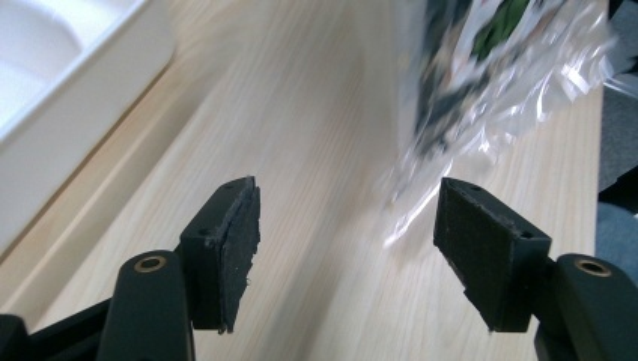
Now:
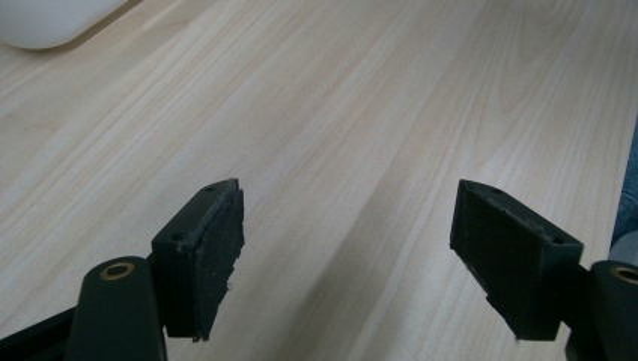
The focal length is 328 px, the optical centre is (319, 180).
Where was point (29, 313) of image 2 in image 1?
out of view
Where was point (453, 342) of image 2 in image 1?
out of view
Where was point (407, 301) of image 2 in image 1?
out of view
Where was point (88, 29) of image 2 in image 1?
out of view
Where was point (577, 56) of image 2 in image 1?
hidden
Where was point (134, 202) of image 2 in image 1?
out of view
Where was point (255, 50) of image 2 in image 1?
hidden
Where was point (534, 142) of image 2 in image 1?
out of view
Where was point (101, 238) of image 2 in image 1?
out of view
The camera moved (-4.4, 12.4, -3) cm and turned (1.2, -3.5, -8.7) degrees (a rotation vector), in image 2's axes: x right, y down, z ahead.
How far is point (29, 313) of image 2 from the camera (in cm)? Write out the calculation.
In image 1: out of view, so can't triangulate
Depth ≈ 11.6 cm
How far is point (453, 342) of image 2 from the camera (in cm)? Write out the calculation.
In image 1: out of view, so can't triangulate
Depth ≈ 12.8 cm
